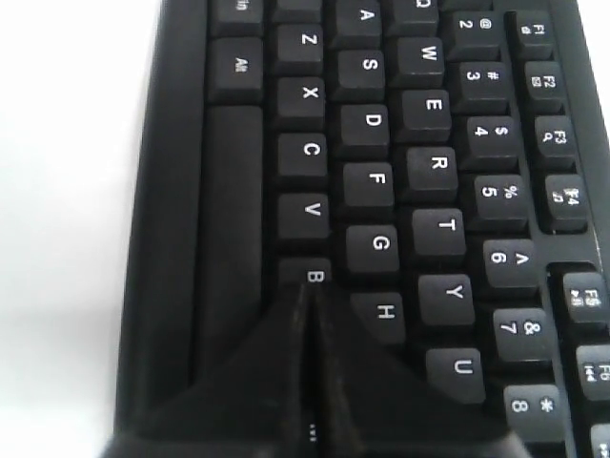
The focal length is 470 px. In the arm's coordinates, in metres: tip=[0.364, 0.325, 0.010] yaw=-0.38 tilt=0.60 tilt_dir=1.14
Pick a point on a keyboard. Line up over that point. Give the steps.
Keyboard: pixel (401, 152)
Going straight down, the gripper lands at: (309, 341)
Error right in the image ≈ 0.027 m
Error up in the image ≈ 0.055 m
Image right, in the arm's axes = (cos(yaw), sin(yaw)) = (cos(-0.38), sin(-0.38)) = (0.929, -0.371)
Image up, in the arm's axes = (-sin(yaw), cos(yaw)) = (0.371, 0.929)
Move = error right · image right + error up · image up = 0.027 · (0.929, -0.371) + 0.055 · (0.371, 0.929) = (0.045, 0.041) m
New position = tip + move = (0.364, 0.325) + (0.045, 0.041) = (0.409, 0.366) m
Length of the move = √(0.045² + 0.041²) = 0.061 m
Lined up before moving (within 0.02 m)? 0.061 ≥ 0.02, so no
